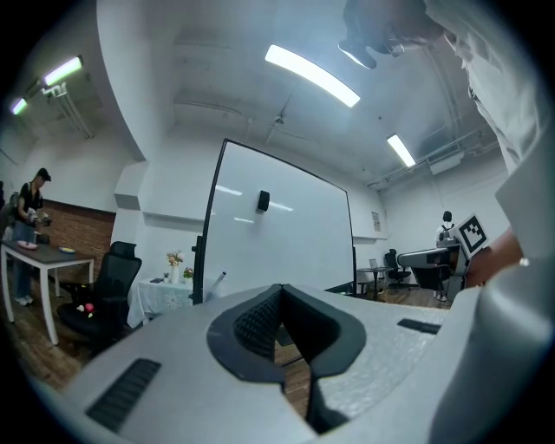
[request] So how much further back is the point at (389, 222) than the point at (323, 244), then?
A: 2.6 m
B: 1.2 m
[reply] A
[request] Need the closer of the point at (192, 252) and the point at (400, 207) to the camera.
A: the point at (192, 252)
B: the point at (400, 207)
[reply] A
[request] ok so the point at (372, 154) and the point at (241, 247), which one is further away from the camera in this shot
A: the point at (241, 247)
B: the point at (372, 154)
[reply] B
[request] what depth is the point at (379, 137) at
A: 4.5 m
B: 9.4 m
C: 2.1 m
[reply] C
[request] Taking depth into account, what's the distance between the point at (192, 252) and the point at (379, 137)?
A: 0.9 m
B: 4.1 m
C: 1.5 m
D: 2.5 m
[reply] B
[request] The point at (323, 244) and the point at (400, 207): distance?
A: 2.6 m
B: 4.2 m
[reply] B
